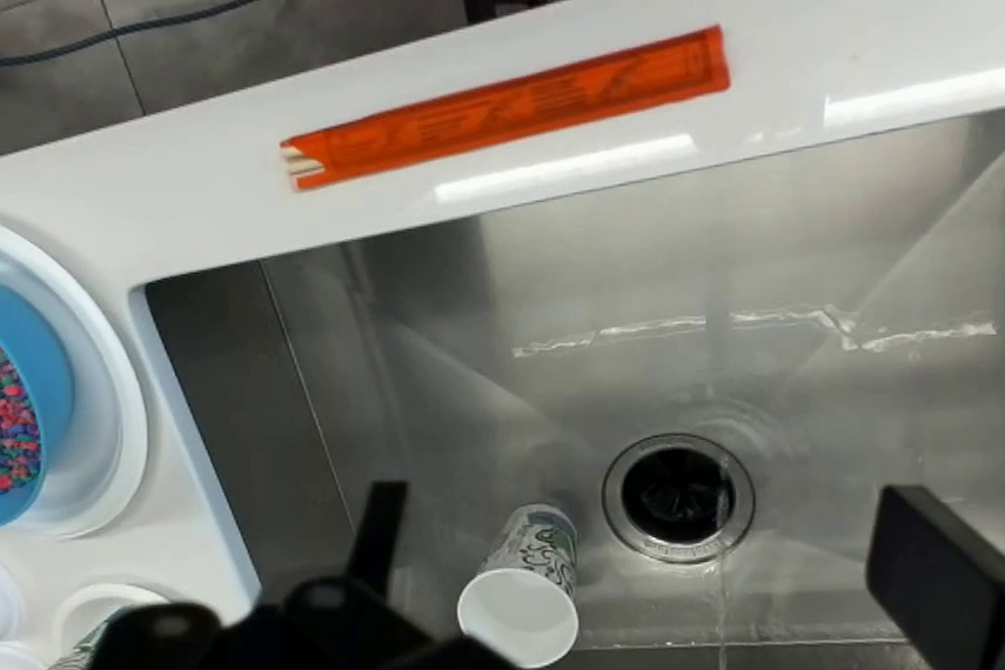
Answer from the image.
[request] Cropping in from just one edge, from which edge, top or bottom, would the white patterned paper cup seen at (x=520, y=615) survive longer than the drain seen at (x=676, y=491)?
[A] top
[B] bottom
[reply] A
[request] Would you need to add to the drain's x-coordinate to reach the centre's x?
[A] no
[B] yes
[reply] A
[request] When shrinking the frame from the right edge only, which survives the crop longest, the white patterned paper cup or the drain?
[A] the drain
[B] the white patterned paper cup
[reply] B
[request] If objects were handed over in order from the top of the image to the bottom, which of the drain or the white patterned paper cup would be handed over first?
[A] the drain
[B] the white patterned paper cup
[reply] A
